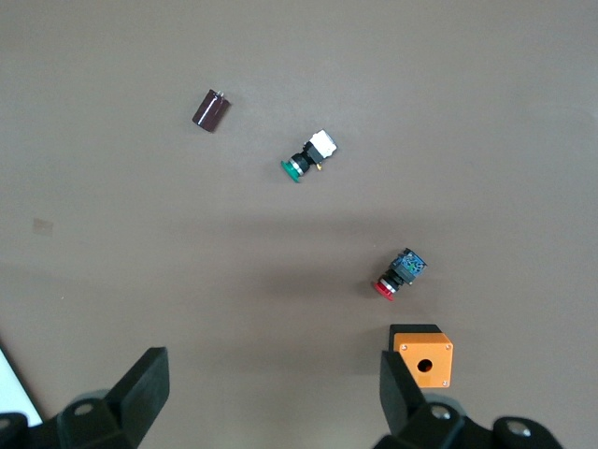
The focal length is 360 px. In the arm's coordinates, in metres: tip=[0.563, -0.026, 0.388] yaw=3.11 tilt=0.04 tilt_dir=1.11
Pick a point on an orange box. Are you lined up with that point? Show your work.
Orange box: pixel (421, 355)
Spot straight below the gripper: (295, 226)
Error right in the image ~ 0.181 m
Error up in the image ~ -0.183 m
Image right, in the arm's axes = (cos(yaw), sin(yaw)) = (cos(3.11), sin(3.11)) = (-1.000, 0.032)
Image up, in the arm's axes = (-sin(yaw), cos(yaw)) = (-0.032, -1.000)
Move = error right * image right + error up * image up = 0.181 * (-1.000, 0.032) + (-0.183) * (-0.032, -1.000) = (-0.175, 0.189) m
Target = tip + move = (0.563, -0.026) + (-0.175, 0.189) = (0.388, 0.163) m
Distance to move = sqrt((-0.175)**2 + 0.189**2) = 0.258 m
Lined up (within 0.02 m)? 0.258 >= 0.02, so no
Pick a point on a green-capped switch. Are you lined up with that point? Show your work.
Green-capped switch: pixel (308, 157)
Spot straight below the gripper: (295, 226)
Error right in the image ~ 0.021 m
Error up in the image ~ 0.102 m
Image right, in the arm's axes = (cos(yaw), sin(yaw)) = (cos(3.11), sin(3.11)) = (-1.000, 0.032)
Image up, in the arm's axes = (-sin(yaw), cos(yaw)) = (-0.032, -1.000)
Move = error right * image right + error up * image up = 0.021 * (-1.000, 0.032) + 0.102 * (-0.032, -1.000) = (-0.024, -0.101) m
Target = tip + move = (0.563, -0.026) + (-0.024, -0.101) = (0.539, -0.127) m
Distance to move = sqrt((-0.024)**2 + (-0.101)**2) = 0.104 m
Lined up (within 0.02 m)? 0.104 >= 0.02, so no
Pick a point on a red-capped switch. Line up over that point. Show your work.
Red-capped switch: pixel (399, 274)
Spot straight below the gripper: (295, 226)
Error right in the image ~ 0.153 m
Error up in the image ~ -0.070 m
Image right, in the arm's axes = (cos(yaw), sin(yaw)) = (cos(3.11), sin(3.11)) = (-1.000, 0.032)
Image up, in the arm's axes = (-sin(yaw), cos(yaw)) = (-0.032, -1.000)
Move = error right * image right + error up * image up = 0.153 * (-1.000, 0.032) + (-0.070) * (-0.032, -1.000) = (-0.151, 0.075) m
Target = tip + move = (0.563, -0.026) + (-0.151, 0.075) = (0.412, 0.049) m
Distance to move = sqrt((-0.151)**2 + 0.075**2) = 0.169 m
Already lined up (within 0.02 m)? 0.169 >= 0.02, so no
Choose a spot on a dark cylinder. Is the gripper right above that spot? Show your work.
Dark cylinder: pixel (210, 109)
Spot straight below the gripper: (295, 226)
Error right in the image ~ -0.114 m
Error up in the image ~ 0.169 m
Image right, in the arm's axes = (cos(yaw), sin(yaw)) = (cos(3.11), sin(3.11)) = (-1.000, 0.032)
Image up, in the arm's axes = (-sin(yaw), cos(yaw)) = (-0.032, -1.000)
Move = error right * image right + error up * image up = -0.114 * (-1.000, 0.032) + 0.169 * (-0.032, -1.000) = (0.109, -0.173) m
Target = tip + move = (0.563, -0.026) + (0.109, -0.173) = (0.672, -0.199) m
Distance to move = sqrt(0.109**2 + (-0.173)**2) = 0.204 m
Lined up (within 0.02 m)? 0.204 >= 0.02, so no
